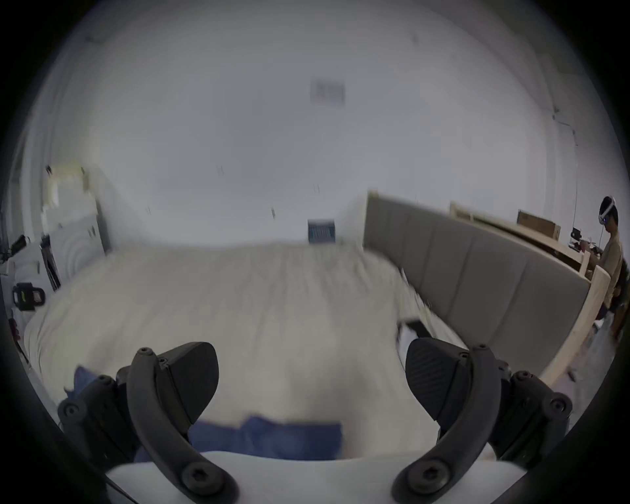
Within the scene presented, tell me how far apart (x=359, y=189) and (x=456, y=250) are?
84.4cm

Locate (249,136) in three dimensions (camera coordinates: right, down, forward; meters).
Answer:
(-0.398, -0.700, 0.938)

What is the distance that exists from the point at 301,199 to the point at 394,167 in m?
0.67

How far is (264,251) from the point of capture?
0.98 m

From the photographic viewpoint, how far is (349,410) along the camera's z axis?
0.27 m

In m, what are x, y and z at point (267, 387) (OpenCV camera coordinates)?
(-0.100, 0.281, 0.316)

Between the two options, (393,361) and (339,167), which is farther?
(339,167)

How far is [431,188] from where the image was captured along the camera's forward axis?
3.929 ft

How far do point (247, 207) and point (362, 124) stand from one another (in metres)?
0.91

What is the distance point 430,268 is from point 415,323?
7.01 inches

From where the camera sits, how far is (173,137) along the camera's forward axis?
0.84 meters

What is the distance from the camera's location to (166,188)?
0.96m

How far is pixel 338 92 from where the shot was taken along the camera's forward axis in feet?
2.89

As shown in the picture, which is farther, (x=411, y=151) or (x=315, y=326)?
(x=411, y=151)

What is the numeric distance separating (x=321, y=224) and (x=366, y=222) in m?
0.29

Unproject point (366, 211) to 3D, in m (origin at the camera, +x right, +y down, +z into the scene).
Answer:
(0.311, -0.251, 1.102)

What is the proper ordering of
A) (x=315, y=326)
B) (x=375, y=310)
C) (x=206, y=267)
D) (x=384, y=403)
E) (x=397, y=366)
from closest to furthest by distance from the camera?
(x=384, y=403), (x=397, y=366), (x=315, y=326), (x=375, y=310), (x=206, y=267)

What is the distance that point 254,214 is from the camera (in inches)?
44.26

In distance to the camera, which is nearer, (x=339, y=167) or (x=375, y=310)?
(x=375, y=310)

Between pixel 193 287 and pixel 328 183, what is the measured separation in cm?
93.3

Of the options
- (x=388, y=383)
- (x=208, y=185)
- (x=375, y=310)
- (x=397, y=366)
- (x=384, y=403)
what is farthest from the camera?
(x=208, y=185)

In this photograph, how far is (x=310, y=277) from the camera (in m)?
0.73

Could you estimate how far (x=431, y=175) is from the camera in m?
1.16
